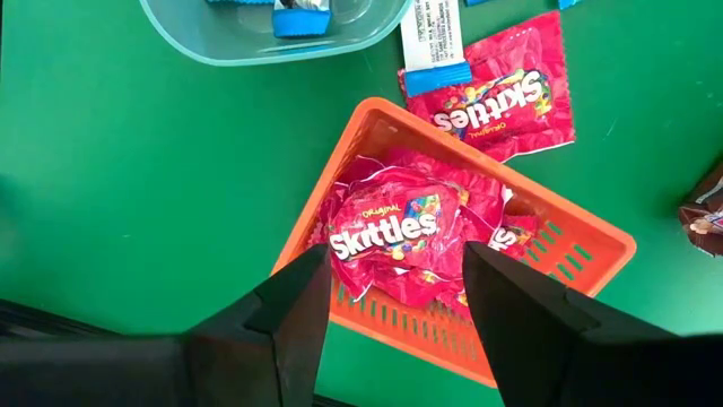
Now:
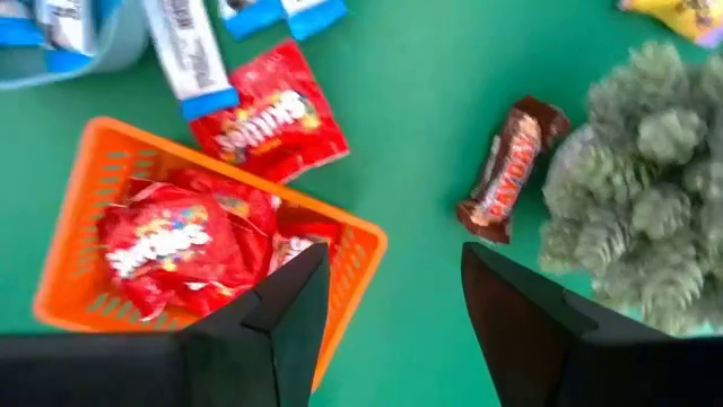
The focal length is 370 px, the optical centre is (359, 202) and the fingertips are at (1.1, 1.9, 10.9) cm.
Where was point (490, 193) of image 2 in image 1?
out of view
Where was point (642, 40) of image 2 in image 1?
out of view
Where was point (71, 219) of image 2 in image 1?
[317, 202]
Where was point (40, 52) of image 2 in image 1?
[268, 13]
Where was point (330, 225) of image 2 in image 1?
[533, 217]
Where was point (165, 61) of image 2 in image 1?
[402, 27]
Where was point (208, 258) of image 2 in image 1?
[434, 249]
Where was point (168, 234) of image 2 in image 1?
[398, 221]
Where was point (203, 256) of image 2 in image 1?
[430, 246]
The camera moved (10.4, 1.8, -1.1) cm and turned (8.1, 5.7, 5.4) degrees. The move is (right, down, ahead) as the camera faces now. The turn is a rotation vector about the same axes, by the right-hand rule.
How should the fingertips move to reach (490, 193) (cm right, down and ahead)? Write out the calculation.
Match in image 1: out of view, so can't triangulate
Depth: about 23.4 cm
Right of the camera = (x - centre x) * depth / focal length = (490 - 359) * 23.4 / 370 = 8.3 cm
Down from the camera = (y - centre y) * depth / focal length = (193 - 202) * 23.4 / 370 = -0.6 cm
From the fingertips = (right, down, depth) - fingertips = (8.3, -0.6, 23.4) - (1.1, 1.9, 10.9) = (7.2, -2.5, 12.5) cm
Is that point where the fingertips would close? no
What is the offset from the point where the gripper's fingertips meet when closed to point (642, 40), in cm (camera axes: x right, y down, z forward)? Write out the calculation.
Match in image 1: out of view, so can't triangulate
Depth: about 24.1 cm
Right of the camera: about 18.7 cm
Down from the camera: about -10.8 cm
From the fingertips = (right, down, depth) - fingertips = (18.7, -10.8, 24.1) - (1.1, 1.9, 10.9) = (17.6, -12.7, 13.2) cm
Is that point where the fingertips would close? no
